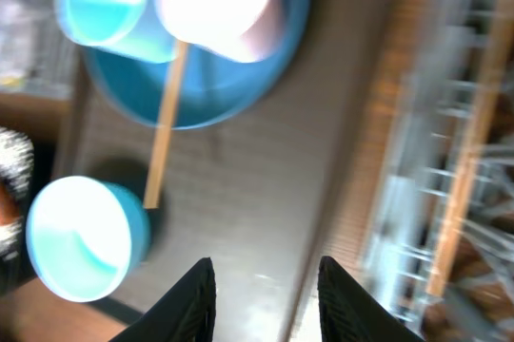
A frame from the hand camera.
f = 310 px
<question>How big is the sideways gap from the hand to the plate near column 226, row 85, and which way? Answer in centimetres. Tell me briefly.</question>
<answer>About 3.4 centimeters to the left, I think.</answer>
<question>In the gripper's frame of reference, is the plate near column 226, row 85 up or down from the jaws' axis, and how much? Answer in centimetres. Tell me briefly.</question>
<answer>2.2 centimeters up in the tool frame.</answer>
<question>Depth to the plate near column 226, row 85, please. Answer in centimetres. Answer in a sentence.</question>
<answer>It's roughly 29.3 centimeters from the lens.</answer>
